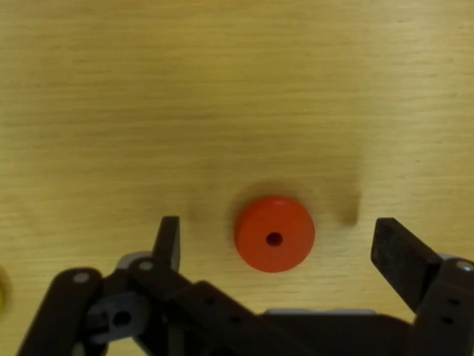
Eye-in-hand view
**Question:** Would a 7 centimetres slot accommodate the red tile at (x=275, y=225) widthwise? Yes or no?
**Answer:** yes

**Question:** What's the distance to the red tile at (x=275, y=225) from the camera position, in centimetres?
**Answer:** That's 16.5 centimetres.

